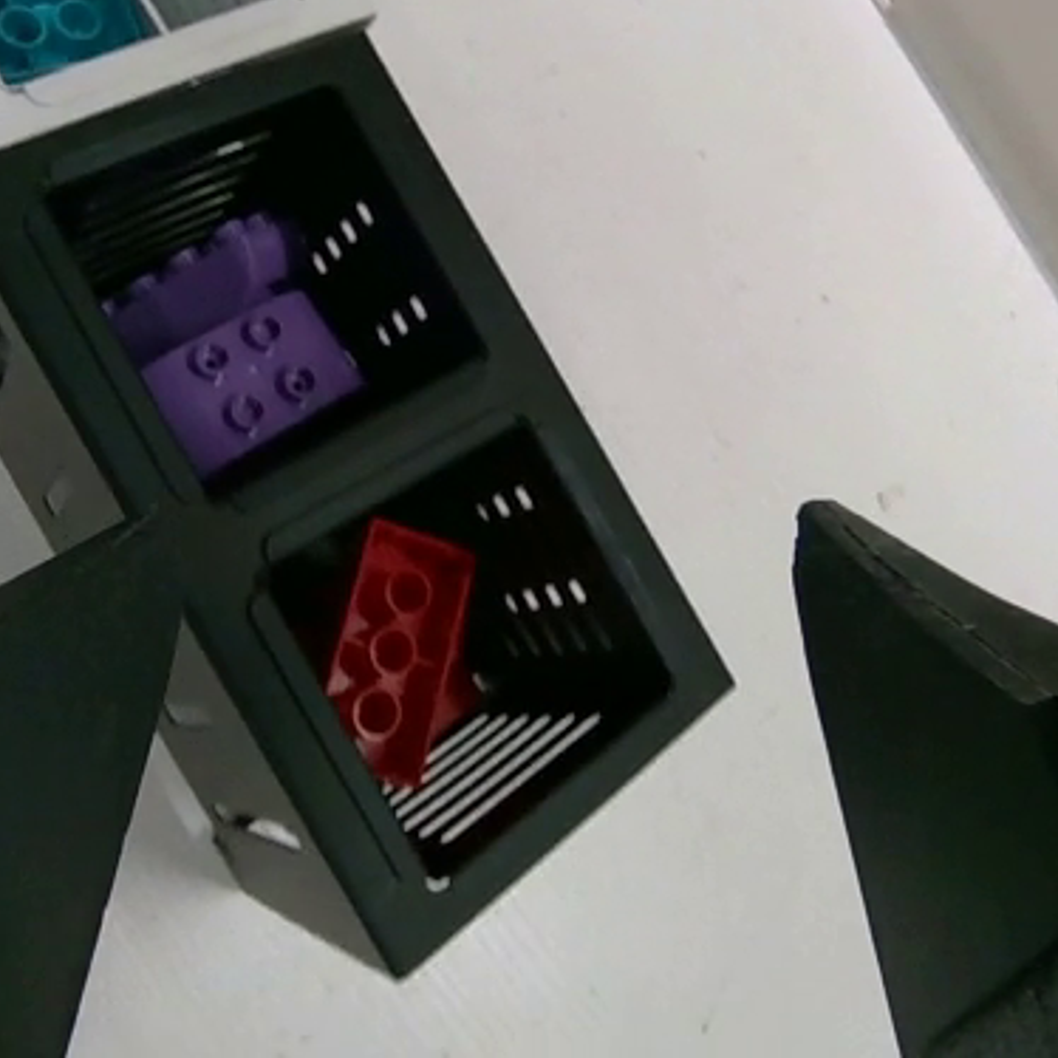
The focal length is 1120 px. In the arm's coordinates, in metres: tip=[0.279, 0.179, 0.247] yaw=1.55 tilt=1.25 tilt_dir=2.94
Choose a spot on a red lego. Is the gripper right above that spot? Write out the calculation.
Red lego: at (394, 637)
Spot straight below the gripper: (284, 617)
Offset right in the picture ≈ 0.046 m
Offset up in the picture ≈ 0.003 m
Picture right, in the arm's axes = (cos(yaw), sin(yaw)) = (cos(1.55), sin(1.55)) = (0.021, 1.000)
Picture up, in the arm's axes = (-sin(yaw), cos(yaw)) = (-1.000, 0.021)
Move = offset right × picture right + offset up × picture up = 0.046 × (0.021, 1.000) + 0.003 × (-1.000, 0.021) = (-0.002, 0.046) m
New position = tip + move = (0.279, 0.179) + (-0.002, 0.046) = (0.277, 0.225) m
Distance to move = √((-0.002)² + 0.046²) = 0.046 m
Lined up (within 0.02 m)? 0.046 ≥ 0.02, so no
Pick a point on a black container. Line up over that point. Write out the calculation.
Black container: at (43, 241)
Spot straight below the gripper: (284, 617)
Offset right in the picture ≈ -0.055 m
Offset up in the picture ≈ 0.071 m
Picture right, in the arm's axes = (cos(yaw), sin(yaw)) = (cos(1.55), sin(1.55)) = (0.021, 1.000)
Picture up, in the arm's axes = (-sin(yaw), cos(yaw)) = (-1.000, 0.021)
Move = offset right × picture right + offset up × picture up = -0.055 × (0.021, 1.000) + 0.071 × (-1.000, 0.021) = (-0.072, -0.054) m
New position = tip + move = (0.279, 0.179) + (-0.072, -0.054) = (0.207, 0.125) m
Distance to move = √((-0.072)² + (-0.054)²) = 0.090 m
Lined up to begin with (within 0.02 m)? 0.090 ≥ 0.02, so no
